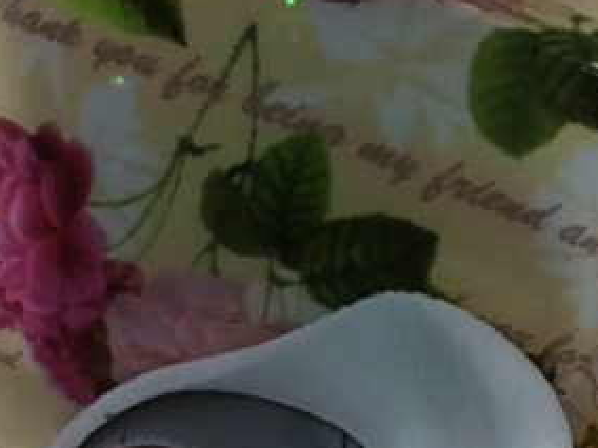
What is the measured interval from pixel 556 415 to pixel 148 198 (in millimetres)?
61

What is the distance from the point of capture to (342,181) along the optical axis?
0.286 ft

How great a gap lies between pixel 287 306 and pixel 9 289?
42 mm

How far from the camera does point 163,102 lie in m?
0.087

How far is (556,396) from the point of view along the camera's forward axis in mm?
92

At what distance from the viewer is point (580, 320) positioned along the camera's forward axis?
0.089m

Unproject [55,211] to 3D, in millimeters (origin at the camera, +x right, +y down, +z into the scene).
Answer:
(-33, -2, 95)

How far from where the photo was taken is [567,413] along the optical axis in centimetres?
9.4

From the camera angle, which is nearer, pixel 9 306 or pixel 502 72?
pixel 502 72

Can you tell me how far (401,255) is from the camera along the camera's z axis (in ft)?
0.294

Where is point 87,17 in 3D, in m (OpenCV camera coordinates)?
(-0.026, -0.025, 0.084)

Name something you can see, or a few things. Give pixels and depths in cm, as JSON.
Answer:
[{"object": "dough", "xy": [449, 409], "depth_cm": 9.2}]

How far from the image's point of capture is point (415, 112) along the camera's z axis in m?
0.082

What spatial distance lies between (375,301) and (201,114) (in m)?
0.032

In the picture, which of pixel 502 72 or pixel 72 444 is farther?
pixel 72 444

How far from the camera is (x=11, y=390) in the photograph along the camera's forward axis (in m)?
0.110

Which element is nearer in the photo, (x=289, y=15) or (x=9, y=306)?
(x=289, y=15)
